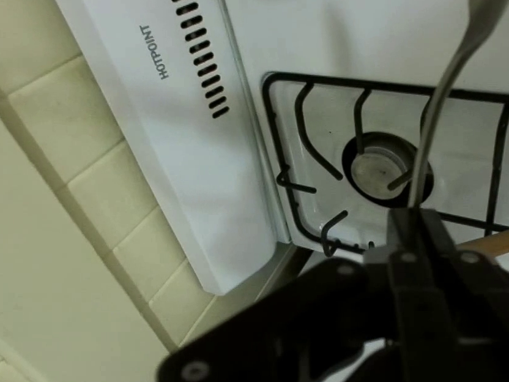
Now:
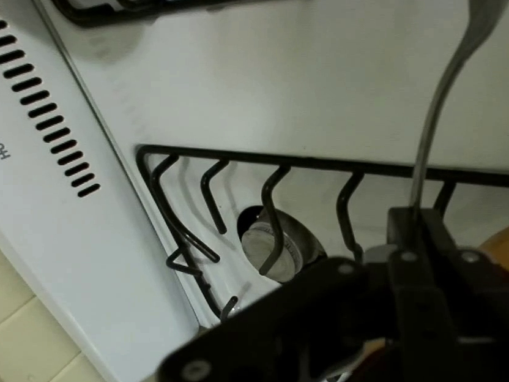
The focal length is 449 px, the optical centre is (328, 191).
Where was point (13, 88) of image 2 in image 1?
[177, 11]
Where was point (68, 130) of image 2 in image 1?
[212, 54]
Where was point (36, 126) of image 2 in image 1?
[189, 49]
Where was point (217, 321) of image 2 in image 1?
[301, 239]
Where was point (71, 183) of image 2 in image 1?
[209, 105]
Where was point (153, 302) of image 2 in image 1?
[252, 217]
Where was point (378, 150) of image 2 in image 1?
out of view
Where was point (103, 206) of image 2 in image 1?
[229, 128]
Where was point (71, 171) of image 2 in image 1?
[210, 94]
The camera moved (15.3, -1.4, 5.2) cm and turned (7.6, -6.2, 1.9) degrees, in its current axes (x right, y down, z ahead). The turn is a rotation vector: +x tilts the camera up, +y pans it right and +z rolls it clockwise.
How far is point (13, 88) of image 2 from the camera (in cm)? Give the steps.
In image 1: (177, 11)
Lens distortion: small
Corrected for the turn = (177, 11) rotated by (-7.6, 6.2, -1.9) degrees = (230, 85)
Disparity in x = 230 - 13 = 217 px
Pixels from centre = 230 - 328 = -98 px
Depth = (focal length · move right - pixels from centre · move ahead) / disparity = (449 · 15.3 - (-98) · 5.2) / 217 = (6869.7 - (-509.6)) / 217 = 7379.3 / 217 = 34.0 cm
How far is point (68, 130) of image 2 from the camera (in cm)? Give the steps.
In image 1: (212, 54)
Lens distortion: small
Corrected for the turn = (212, 54) rotated by (-7.6, 6.2, -1.9) degrees = (262, 122)
Disparity in x = 262 - 68 = 194 px
Pixels from centre = 262 - 328 = -66 px
Depth = (focal length · move right - pixels from centre · move ahead) / disparity = (449 · 15.3 - (-66) · 5.2) / 194 = (6869.7 - (-343.2)) / 194 = 7212.9 / 194 = 37.2 cm
